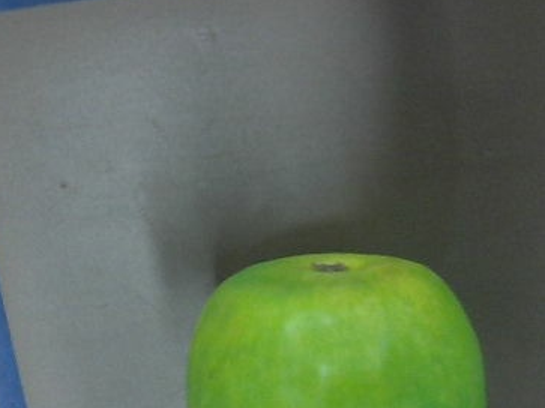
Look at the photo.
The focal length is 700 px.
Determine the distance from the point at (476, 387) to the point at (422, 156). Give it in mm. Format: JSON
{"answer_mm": 72}
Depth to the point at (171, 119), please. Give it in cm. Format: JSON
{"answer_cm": 20.6}
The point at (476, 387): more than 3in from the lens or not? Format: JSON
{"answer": true}
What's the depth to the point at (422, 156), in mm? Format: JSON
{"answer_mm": 207}
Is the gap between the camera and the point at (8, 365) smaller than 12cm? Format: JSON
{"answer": false}
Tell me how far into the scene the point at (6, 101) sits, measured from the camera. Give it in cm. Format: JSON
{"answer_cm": 20.6}
